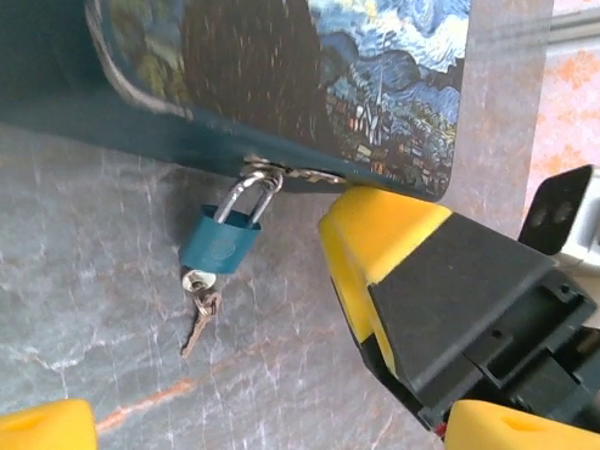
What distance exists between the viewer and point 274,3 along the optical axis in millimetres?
115

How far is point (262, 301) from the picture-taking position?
235mm

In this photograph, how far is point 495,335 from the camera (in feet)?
0.511

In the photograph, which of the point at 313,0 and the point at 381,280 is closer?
the point at 313,0

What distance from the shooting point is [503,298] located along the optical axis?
5.89 inches

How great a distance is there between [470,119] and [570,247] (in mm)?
291

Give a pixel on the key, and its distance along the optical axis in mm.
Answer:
(200, 307), 202 mm

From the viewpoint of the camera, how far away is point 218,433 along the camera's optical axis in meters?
0.215

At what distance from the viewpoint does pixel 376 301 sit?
0.491 ft

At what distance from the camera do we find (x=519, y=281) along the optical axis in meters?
0.150

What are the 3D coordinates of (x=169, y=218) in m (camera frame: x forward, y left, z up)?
(0.186, 0.051, 0.003)

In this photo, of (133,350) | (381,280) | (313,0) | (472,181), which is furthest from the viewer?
(472,181)

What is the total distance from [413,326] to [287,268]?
11.0cm

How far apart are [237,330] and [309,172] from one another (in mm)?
99

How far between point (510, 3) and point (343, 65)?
479 millimetres

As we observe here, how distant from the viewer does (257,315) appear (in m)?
0.233

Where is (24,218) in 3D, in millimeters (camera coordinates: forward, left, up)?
(141, 85, 2)

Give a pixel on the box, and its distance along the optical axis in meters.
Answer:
[368,52], 0.150 meters

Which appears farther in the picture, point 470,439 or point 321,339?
point 321,339
